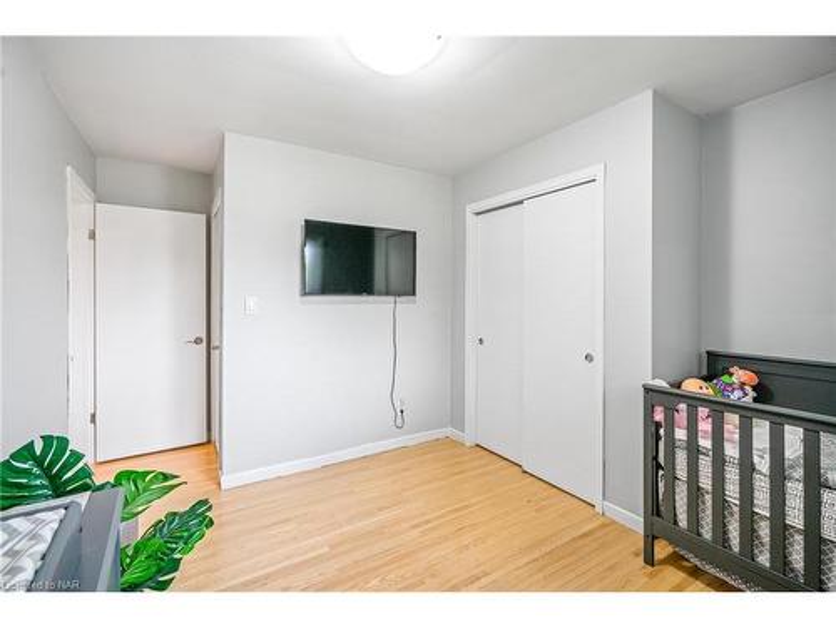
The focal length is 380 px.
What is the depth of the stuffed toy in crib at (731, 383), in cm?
194.6
